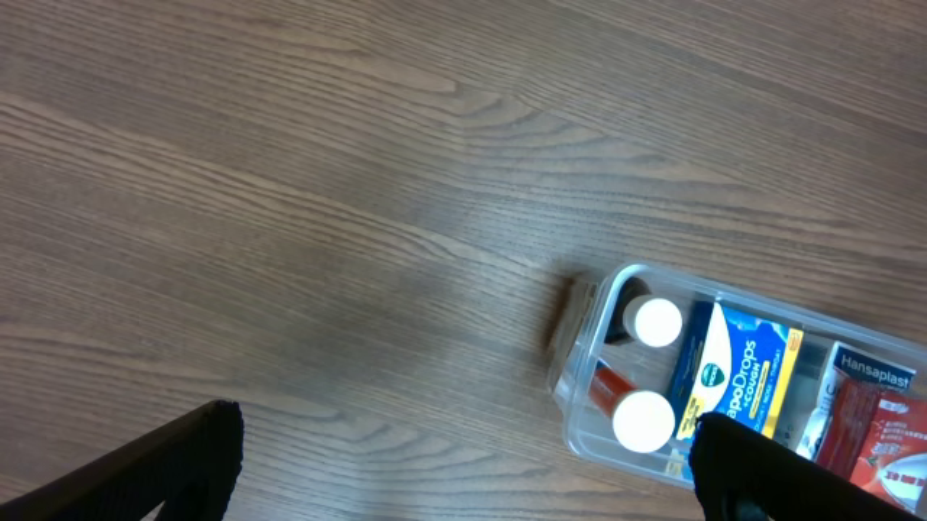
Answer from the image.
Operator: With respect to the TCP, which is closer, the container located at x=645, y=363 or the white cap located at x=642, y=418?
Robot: the white cap
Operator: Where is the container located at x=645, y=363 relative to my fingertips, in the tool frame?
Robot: right by 15.3 cm; down by 18.3 cm; forward by 25.1 cm
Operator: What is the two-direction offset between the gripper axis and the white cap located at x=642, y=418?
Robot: right by 9.7 cm; down by 11.8 cm
